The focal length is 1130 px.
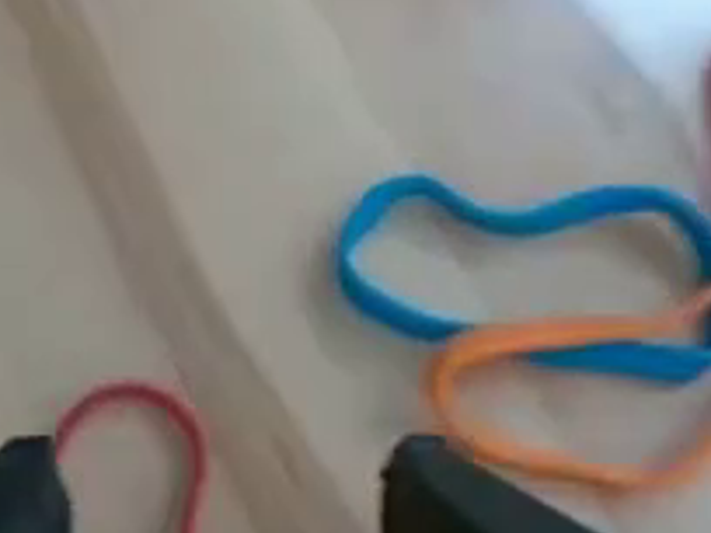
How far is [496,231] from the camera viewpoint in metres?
0.207

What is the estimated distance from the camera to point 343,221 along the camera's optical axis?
200mm

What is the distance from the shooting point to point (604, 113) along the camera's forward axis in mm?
229

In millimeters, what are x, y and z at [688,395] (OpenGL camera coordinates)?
(54, -22, -205)

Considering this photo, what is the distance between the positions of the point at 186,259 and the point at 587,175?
79 mm

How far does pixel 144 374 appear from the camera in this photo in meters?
0.175

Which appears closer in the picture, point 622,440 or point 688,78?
point 622,440

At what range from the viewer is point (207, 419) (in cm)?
17.5

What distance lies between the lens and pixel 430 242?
0.203 meters

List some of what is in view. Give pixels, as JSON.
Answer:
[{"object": "blue band", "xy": [507, 245]}]

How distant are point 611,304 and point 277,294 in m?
0.060

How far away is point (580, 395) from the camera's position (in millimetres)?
198

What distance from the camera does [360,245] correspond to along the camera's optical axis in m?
0.198

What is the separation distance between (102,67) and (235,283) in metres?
0.047

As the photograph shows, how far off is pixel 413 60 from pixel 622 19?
0.158 ft

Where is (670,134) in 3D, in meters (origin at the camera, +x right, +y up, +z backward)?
(0.058, 0.025, -0.231)

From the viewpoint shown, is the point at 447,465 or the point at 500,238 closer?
the point at 447,465

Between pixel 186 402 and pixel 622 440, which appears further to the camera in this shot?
pixel 622 440
